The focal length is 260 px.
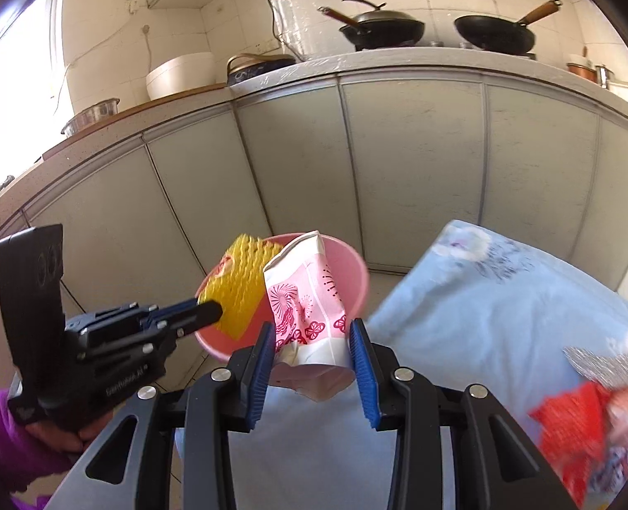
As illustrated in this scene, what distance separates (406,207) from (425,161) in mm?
162

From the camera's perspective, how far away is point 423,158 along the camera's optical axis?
2.056 ft

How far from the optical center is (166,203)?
59.7 cm

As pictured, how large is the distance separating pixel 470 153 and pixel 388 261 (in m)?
0.48

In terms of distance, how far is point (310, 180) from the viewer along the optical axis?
83.1 cm

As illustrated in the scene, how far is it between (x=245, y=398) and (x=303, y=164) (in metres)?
0.81

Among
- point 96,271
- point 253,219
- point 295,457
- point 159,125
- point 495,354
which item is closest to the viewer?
point 295,457

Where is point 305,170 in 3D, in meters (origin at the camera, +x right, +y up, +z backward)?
(-0.028, 0.281, -0.816)

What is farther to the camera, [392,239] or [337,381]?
[392,239]

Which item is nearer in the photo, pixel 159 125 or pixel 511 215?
pixel 159 125

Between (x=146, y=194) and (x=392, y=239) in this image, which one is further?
(x=392, y=239)

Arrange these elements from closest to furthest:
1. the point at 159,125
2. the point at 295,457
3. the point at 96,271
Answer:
the point at 295,457 < the point at 96,271 < the point at 159,125

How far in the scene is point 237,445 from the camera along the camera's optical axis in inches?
6.19

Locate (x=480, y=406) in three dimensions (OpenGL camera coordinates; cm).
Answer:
(5.2, -4.6, -5.5)

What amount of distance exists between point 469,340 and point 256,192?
887 millimetres

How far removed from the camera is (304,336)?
11.5cm

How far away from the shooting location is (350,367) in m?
0.10

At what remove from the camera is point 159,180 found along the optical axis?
1.850ft

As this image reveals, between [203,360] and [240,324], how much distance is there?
29.34 inches

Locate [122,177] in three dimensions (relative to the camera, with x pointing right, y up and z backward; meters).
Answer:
(-0.459, 0.190, -0.462)

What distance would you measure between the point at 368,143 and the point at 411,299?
1.845 ft

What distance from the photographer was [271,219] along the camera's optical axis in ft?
3.34

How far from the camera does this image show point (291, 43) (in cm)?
98.5
